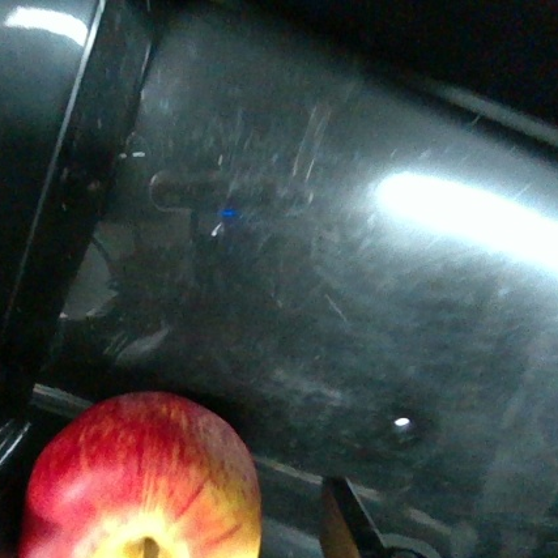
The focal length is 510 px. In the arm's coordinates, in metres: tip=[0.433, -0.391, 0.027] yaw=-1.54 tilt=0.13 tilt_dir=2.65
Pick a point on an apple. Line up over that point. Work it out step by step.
Apple: pixel (141, 516)
Spot straight below the gripper: (172, 510)
Error right in the picture ≈ -0.003 m
Error up in the picture ≈ 0.017 m
Picture right, in the arm's axes = (cos(yaw), sin(yaw)) = (cos(-1.54), sin(-1.54)) = (0.031, -1.000)
Picture up, in the arm's axes = (-sin(yaw), cos(yaw)) = (1.000, 0.031)
Move = error right * picture right + error up * picture up = -0.003 * (0.031, -1.000) + 0.017 * (1.000, 0.031) = (0.017, 0.004) m
Goal = tip + move = (0.433, -0.391) + (0.017, 0.004) = (0.450, -0.387) m
Length of the move = sqrt(0.017^2 + 0.004^2) = 0.017 m
Lined up already (within 0.02 m)? 0.017 < 0.02, so yes
